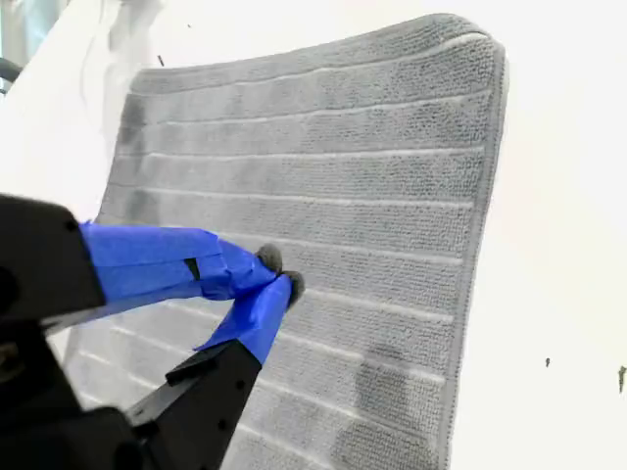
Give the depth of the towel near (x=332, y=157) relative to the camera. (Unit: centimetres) 23.3 centimetres
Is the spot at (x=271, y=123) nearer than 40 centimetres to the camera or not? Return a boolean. true
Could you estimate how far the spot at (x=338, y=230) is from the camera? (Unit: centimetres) 22.0 centimetres
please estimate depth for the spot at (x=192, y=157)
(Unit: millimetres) 299 millimetres
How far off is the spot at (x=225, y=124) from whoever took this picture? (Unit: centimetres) 28.8 centimetres
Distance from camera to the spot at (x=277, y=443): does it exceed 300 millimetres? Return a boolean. false
